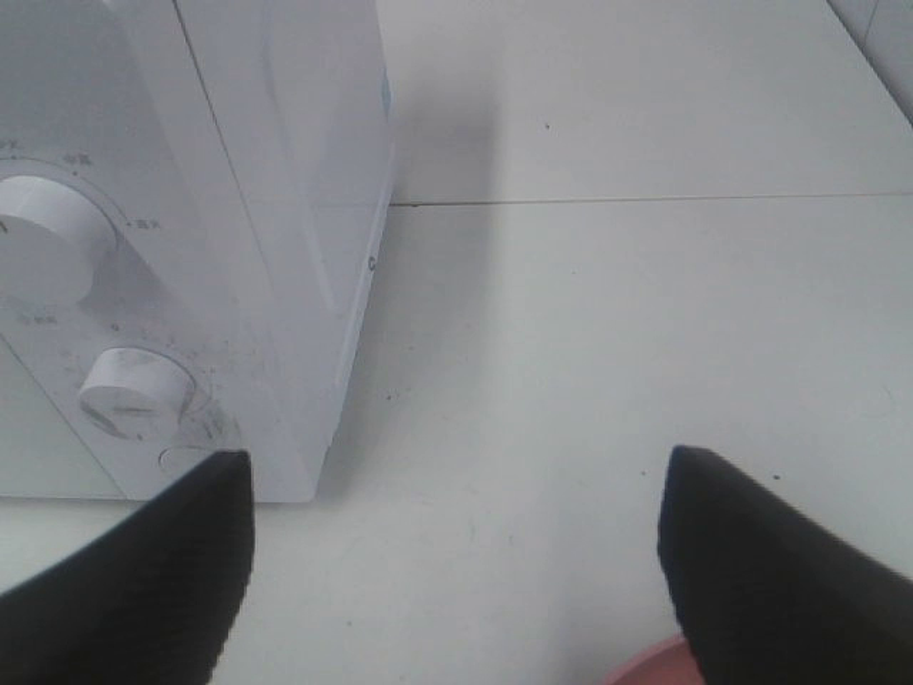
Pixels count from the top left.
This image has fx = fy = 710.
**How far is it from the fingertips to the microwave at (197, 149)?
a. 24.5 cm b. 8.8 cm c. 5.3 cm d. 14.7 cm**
d

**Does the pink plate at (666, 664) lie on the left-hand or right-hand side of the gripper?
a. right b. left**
a

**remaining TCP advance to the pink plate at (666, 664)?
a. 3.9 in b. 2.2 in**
a

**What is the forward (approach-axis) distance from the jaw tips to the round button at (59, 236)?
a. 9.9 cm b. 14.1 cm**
a

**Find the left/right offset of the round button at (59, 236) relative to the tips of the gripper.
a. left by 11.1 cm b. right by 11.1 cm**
a

